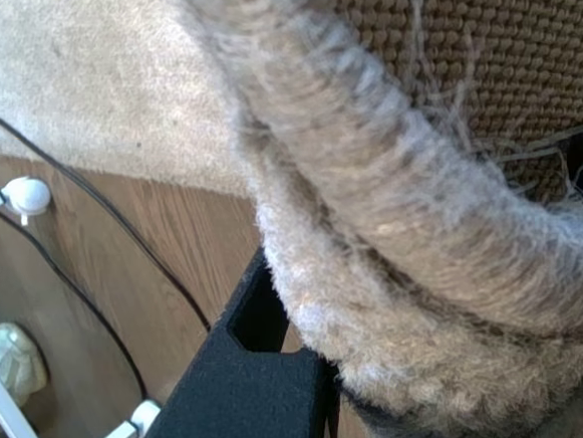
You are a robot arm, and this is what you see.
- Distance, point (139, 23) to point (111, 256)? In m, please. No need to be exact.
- My estimate is 0.35 meters.
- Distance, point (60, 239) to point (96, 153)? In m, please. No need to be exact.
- My estimate is 0.21 meters.
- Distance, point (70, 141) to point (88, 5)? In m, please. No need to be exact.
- My estimate is 0.20 meters.
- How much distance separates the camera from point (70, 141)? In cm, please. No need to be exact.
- I'd say 77 centimeters.
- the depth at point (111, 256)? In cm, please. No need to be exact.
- 85 centimeters or so.
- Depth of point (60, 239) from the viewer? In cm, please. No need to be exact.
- I'd estimate 92 centimeters.
